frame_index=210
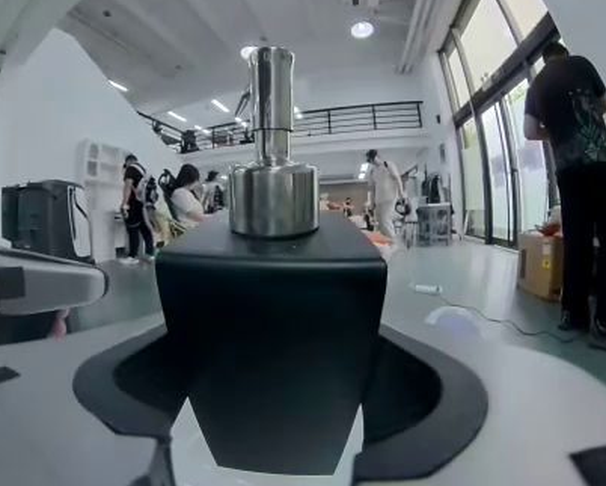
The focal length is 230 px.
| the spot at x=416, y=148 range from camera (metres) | 5.3 |
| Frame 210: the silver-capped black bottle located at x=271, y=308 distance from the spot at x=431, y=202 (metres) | 5.5 |
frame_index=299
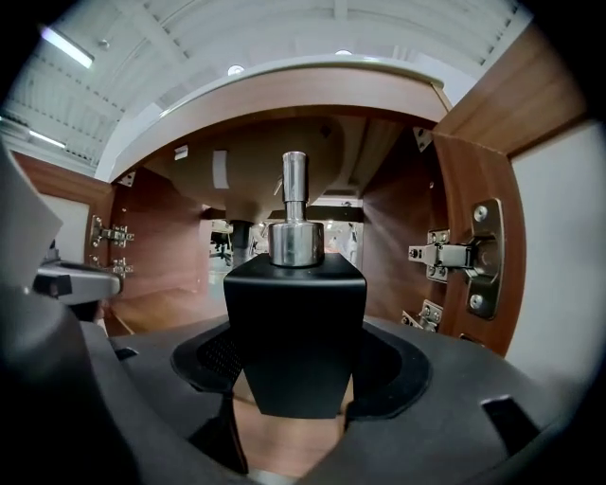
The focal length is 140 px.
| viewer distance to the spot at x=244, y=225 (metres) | 0.3 |
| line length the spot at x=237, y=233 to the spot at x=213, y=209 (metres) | 0.4 |
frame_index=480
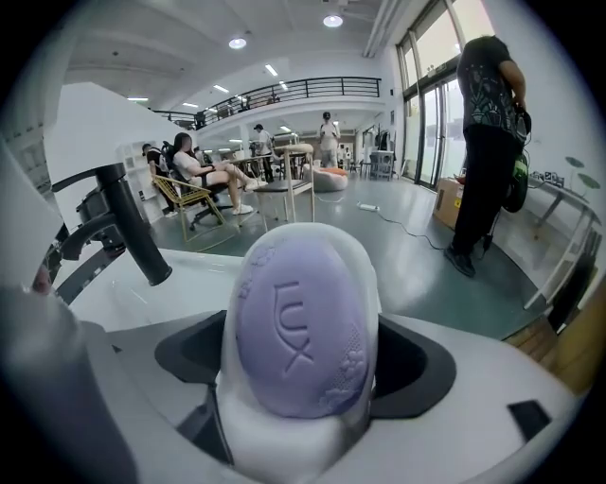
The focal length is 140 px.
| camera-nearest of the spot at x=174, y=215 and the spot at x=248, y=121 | spot at x=174, y=215 |
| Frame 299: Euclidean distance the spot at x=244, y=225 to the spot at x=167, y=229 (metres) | 0.3 |
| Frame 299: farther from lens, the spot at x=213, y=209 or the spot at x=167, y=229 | spot at x=213, y=209 |
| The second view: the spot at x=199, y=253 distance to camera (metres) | 0.5 |
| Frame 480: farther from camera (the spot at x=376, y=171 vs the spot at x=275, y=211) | spot at x=376, y=171 |
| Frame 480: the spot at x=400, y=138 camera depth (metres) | 3.1 |
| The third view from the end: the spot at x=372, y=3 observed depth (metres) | 3.2 |
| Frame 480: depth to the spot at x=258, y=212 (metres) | 1.8 |
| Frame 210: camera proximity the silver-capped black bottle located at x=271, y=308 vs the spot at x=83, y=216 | silver-capped black bottle located at x=271, y=308 |
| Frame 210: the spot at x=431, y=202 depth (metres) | 4.7 |
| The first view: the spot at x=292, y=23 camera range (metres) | 4.0 |
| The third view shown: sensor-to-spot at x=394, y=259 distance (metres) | 0.9 |
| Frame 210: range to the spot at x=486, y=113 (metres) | 3.1 |
